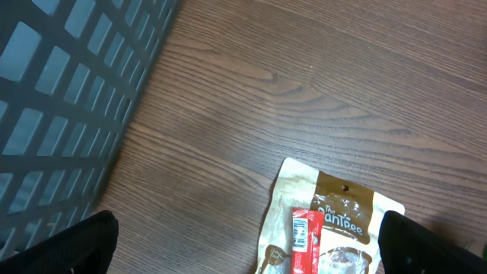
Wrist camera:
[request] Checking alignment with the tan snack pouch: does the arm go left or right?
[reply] right
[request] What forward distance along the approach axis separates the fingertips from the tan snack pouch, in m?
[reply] about 0.155 m
